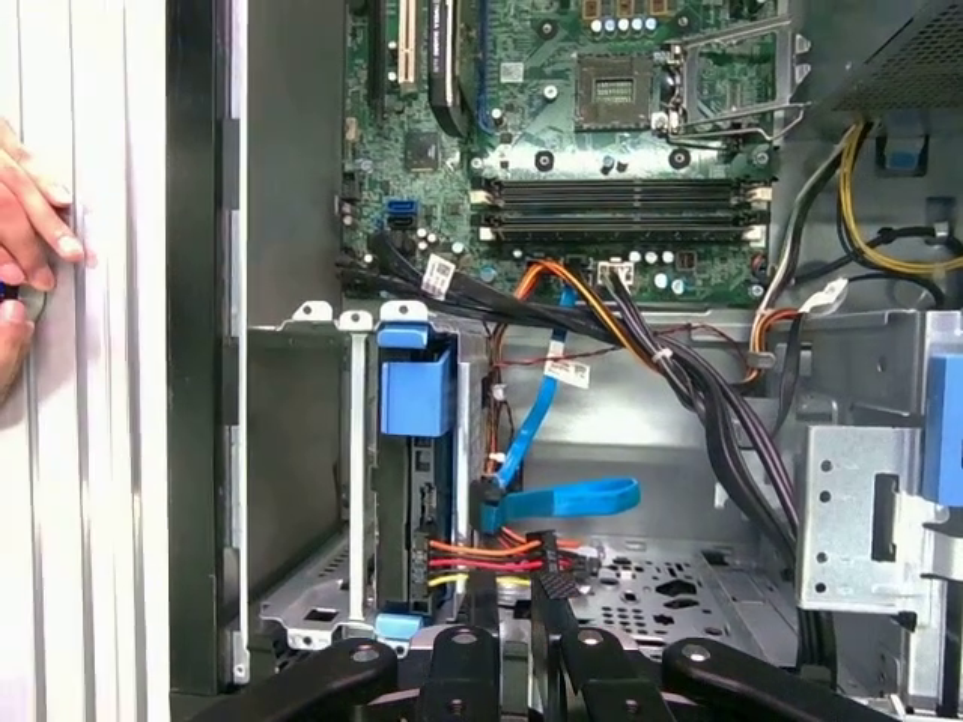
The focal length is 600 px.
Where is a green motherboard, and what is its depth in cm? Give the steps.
Location: (557, 158)
Edge pixels: (345, 153), (775, 153)
Size in pixels = 775 − 345 = 430 px
Physical size ≈ 24.7 cm
Depth = focal length × physical size ÷ size in pixels = 600 × 24.7 ÷ 430 = 34.5 cm
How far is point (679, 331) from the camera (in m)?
0.344
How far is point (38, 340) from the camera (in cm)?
41.5
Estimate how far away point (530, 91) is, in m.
0.343
